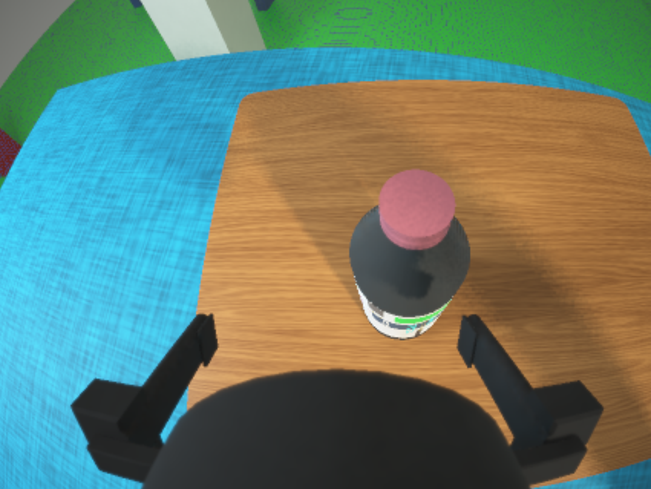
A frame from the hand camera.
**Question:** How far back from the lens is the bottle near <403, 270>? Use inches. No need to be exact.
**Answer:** Looks like 6 inches.

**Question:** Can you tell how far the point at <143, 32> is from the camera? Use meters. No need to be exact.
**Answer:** 1.92 meters or so.

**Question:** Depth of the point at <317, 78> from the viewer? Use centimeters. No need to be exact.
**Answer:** That's 41 centimeters.

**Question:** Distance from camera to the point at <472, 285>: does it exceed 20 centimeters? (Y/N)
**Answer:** Y

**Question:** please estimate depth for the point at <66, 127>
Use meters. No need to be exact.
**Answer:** Maybe 0.50 meters.

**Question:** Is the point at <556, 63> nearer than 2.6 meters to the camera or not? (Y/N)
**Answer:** Y

